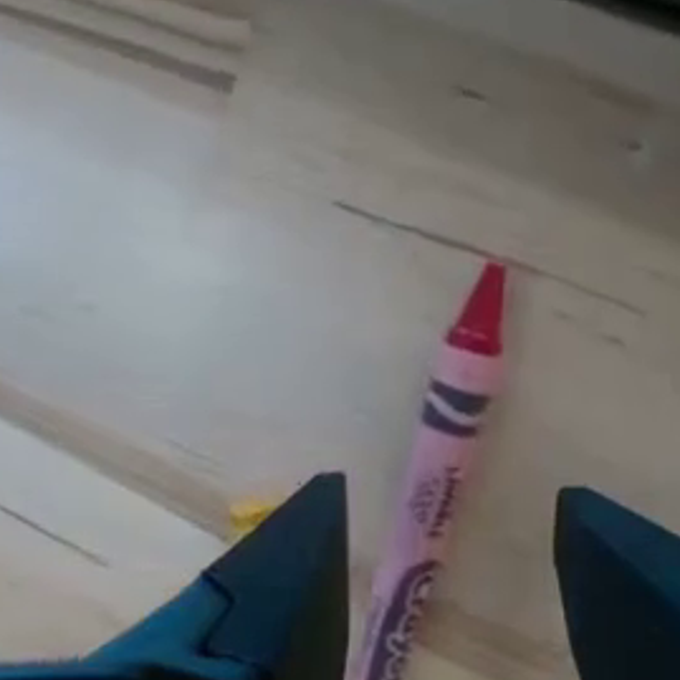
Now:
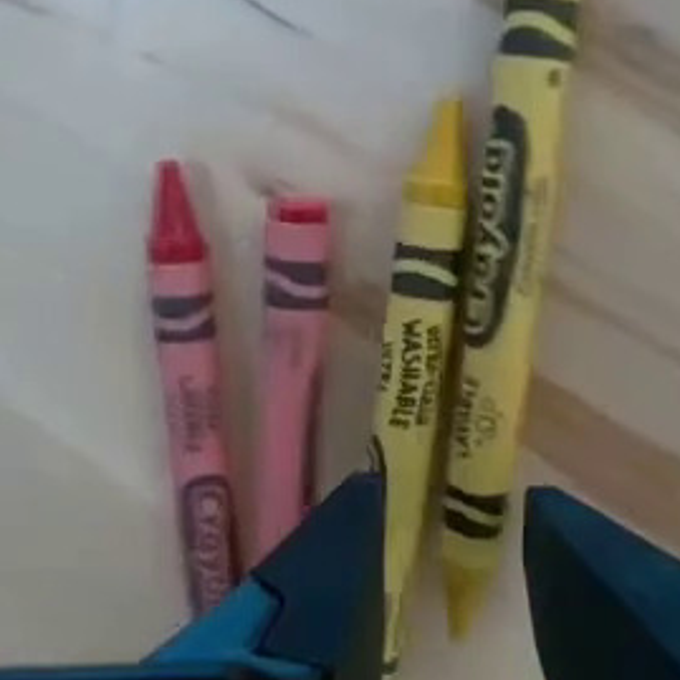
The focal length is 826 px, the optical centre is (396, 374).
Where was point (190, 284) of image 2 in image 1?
out of view
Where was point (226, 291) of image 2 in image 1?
out of view
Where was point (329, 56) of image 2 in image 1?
[132, 583]
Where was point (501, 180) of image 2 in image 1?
hidden
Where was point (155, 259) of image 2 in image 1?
out of view
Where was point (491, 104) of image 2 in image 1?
hidden
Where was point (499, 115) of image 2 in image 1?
hidden
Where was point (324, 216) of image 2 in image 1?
out of view
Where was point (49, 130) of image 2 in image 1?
out of view
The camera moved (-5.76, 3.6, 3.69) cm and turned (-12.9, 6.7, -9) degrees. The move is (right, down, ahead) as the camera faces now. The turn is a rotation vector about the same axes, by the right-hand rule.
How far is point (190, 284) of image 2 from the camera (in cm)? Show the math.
Same point in image 1: out of view, so can't triangulate
Depth ~ 11.2 cm
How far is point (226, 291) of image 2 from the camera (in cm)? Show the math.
Same point in image 1: out of view, so can't triangulate
Depth ~ 11.7 cm
